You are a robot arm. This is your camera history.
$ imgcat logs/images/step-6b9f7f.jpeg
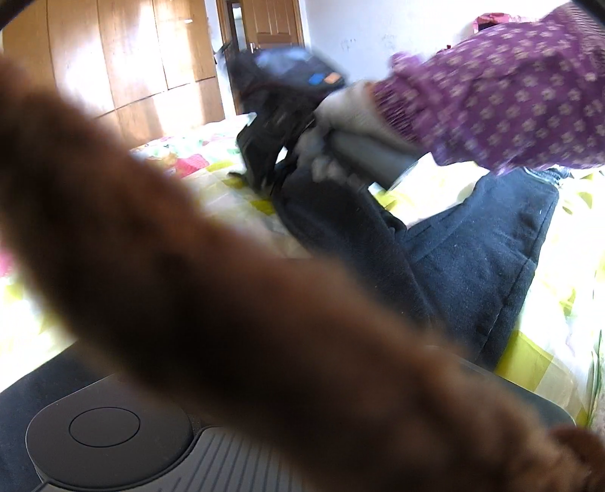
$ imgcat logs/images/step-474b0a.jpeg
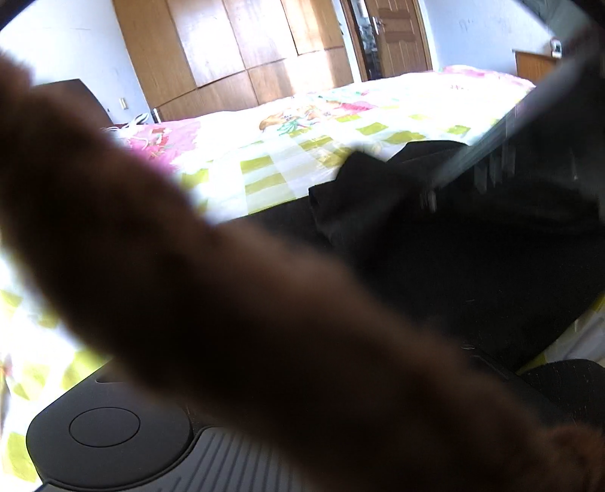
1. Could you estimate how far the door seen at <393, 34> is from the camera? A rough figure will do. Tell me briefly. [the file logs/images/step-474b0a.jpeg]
Estimated at 7 ft.
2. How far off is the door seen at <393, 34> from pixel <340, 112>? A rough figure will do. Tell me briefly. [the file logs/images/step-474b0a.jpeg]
8 ft or so.
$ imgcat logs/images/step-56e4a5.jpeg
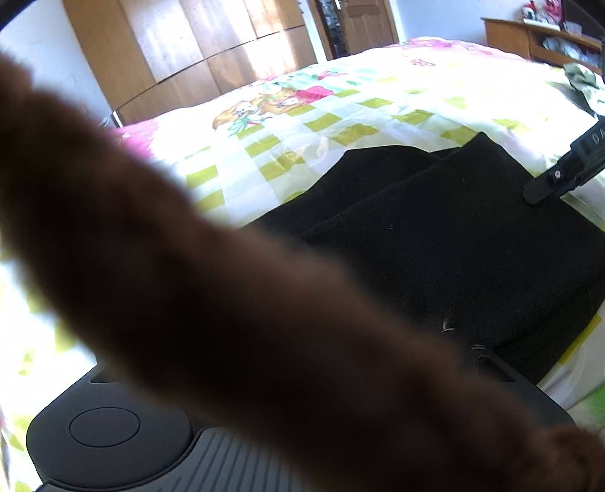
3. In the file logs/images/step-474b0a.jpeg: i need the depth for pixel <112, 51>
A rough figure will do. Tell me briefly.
Depth: 4 ft.
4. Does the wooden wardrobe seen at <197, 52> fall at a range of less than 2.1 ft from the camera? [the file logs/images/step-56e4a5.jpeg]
no
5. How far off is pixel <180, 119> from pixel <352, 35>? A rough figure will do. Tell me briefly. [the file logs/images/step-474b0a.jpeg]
6 ft or so.
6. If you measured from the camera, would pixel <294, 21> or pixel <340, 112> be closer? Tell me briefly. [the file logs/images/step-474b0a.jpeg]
Pixel <340, 112>.
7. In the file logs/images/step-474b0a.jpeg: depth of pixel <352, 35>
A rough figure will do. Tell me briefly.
Approximately 7 ft.
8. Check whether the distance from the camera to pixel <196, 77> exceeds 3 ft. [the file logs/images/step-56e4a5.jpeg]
yes
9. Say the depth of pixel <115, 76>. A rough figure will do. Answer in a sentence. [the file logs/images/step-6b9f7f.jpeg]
The camera is 5 ft from pixel <115, 76>.
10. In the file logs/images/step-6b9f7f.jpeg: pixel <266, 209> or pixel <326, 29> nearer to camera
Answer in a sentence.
It's pixel <266, 209>.
